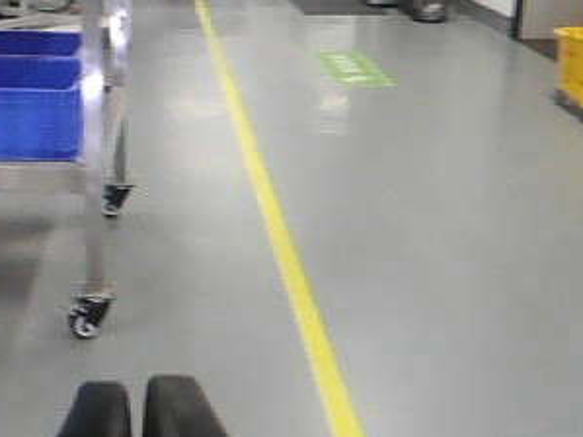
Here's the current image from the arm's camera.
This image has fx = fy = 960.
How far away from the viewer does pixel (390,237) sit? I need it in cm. 274.5 centimeters.
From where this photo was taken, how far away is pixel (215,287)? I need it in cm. 234.4 centimeters.
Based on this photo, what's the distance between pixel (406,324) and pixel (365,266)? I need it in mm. 322 millimeters.
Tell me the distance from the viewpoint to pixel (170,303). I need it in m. 2.256 meters.
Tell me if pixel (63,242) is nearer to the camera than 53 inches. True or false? False.
